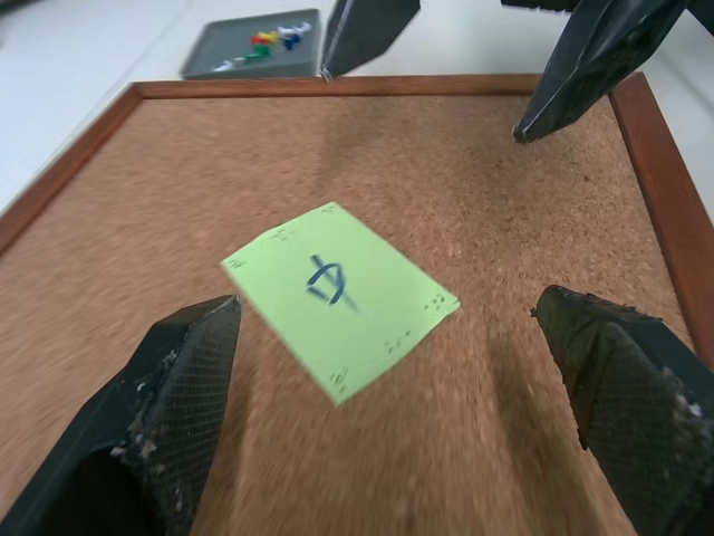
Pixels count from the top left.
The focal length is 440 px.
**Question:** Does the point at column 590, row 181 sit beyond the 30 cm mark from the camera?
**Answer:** No

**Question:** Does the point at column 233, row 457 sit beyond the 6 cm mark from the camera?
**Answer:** Yes

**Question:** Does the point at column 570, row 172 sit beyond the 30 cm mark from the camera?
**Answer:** No

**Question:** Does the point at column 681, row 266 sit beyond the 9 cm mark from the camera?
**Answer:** Yes

